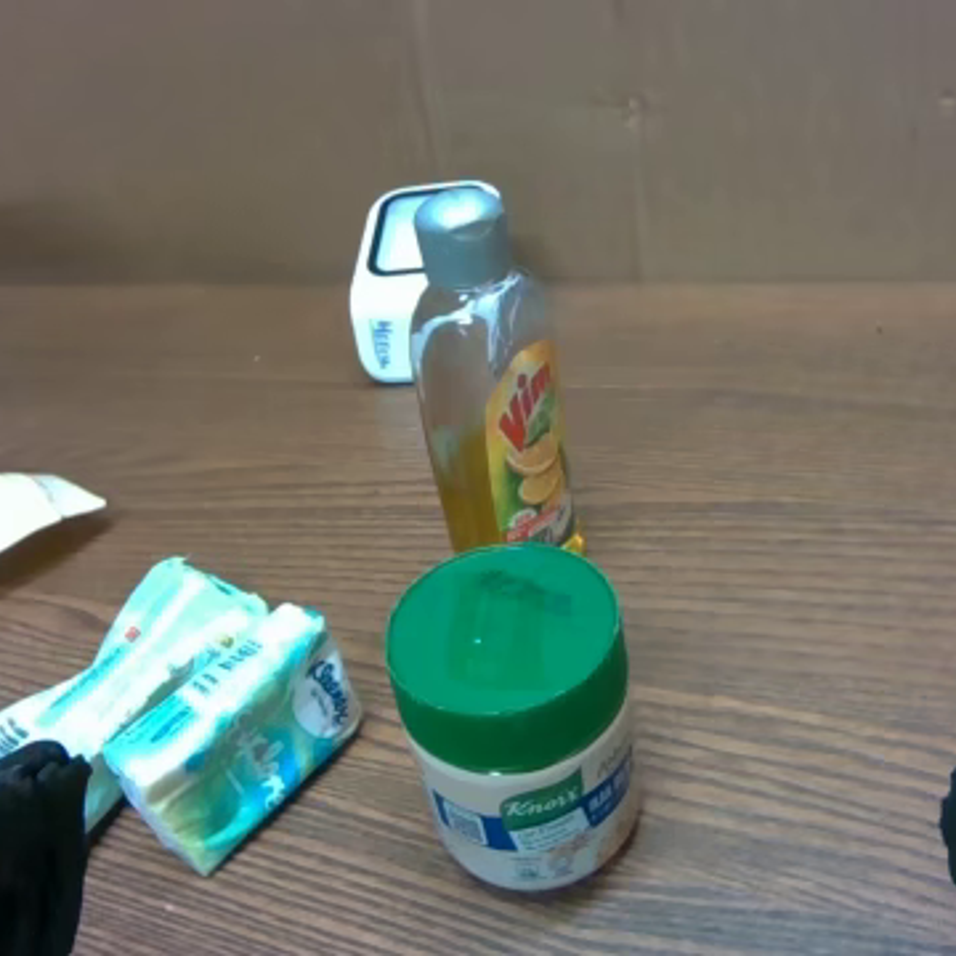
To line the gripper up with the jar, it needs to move 0.009 m to the left.
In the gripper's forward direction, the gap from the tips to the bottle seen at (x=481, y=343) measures 0.217 m.
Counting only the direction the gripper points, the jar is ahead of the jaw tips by 0.115 m.
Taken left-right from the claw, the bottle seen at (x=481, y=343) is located 0.020 m to the left.
